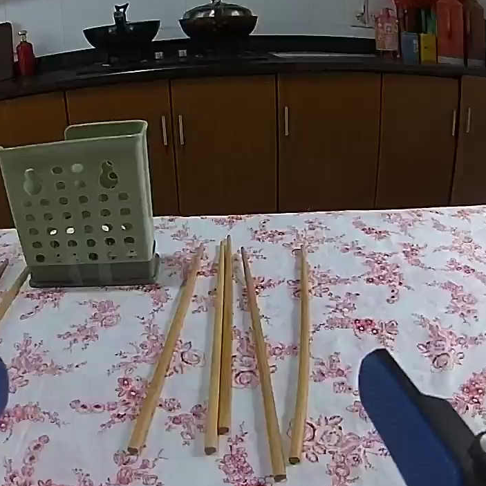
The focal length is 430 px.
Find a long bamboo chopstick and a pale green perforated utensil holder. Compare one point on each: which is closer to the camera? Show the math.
Long bamboo chopstick: pixel (138, 438), depth ~ 23.3 cm
Pale green perforated utensil holder: pixel (81, 191), depth ~ 35.4 cm
Depths: 23.3 < 35.4
Closer to the camera: long bamboo chopstick
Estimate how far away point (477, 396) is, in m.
0.225
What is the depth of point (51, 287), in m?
0.398
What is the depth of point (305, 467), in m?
0.205
